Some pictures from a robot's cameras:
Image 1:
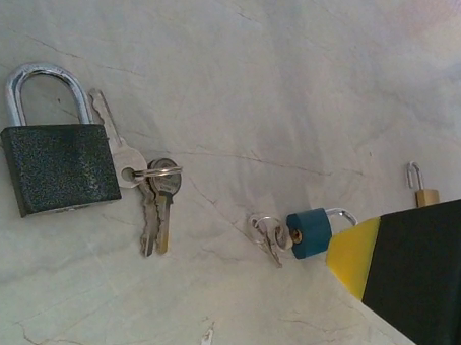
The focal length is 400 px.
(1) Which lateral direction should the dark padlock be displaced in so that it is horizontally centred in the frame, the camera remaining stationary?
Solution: right
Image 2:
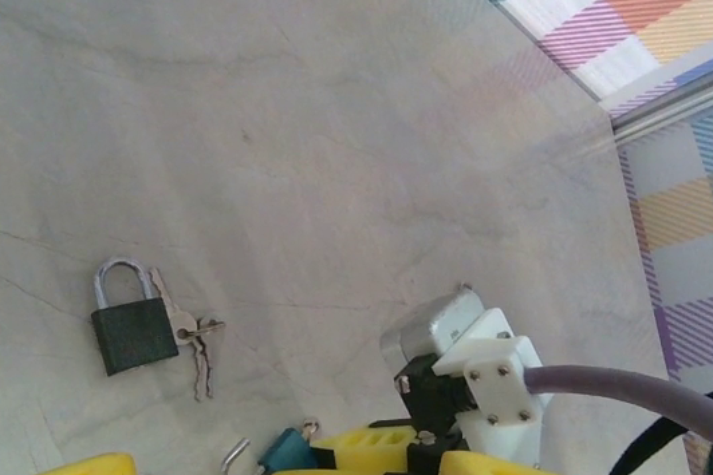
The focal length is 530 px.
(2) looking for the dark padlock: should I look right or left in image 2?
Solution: left
